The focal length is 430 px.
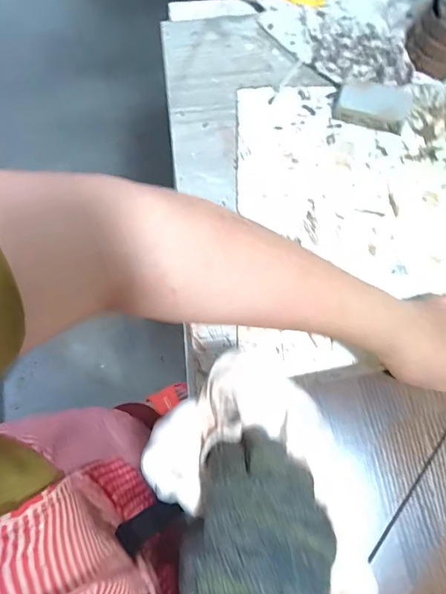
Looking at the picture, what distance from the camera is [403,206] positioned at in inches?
17.02

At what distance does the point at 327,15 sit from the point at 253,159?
19.3 cm

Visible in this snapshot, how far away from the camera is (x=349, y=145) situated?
1.477ft

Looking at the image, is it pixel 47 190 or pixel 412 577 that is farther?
pixel 412 577

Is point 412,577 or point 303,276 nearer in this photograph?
point 303,276

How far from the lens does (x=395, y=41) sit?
47.2cm

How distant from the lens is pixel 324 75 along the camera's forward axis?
1.539 ft

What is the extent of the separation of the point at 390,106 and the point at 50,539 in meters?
0.467

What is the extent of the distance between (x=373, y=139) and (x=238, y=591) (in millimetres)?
415

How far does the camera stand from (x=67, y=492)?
21.0 centimetres

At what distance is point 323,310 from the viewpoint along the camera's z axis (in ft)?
0.881

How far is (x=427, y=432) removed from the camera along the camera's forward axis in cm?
34.2

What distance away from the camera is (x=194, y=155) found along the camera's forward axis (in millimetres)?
444

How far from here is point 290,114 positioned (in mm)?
456

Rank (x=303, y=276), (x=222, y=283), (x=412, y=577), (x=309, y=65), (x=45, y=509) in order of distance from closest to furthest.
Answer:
(x=45, y=509) < (x=222, y=283) < (x=303, y=276) < (x=412, y=577) < (x=309, y=65)

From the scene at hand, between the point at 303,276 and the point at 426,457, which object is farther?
the point at 426,457

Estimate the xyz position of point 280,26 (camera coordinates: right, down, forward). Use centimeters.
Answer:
(6.1, -28.7, 48.2)

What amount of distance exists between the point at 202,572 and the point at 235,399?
111 millimetres

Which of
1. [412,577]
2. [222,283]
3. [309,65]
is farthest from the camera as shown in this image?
[309,65]

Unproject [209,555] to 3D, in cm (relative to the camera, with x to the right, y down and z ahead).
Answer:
(-0.8, 14.7, 23.4)

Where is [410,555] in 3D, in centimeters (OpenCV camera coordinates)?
(14.1, 19.5, 31.3)

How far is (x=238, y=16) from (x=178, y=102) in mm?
126
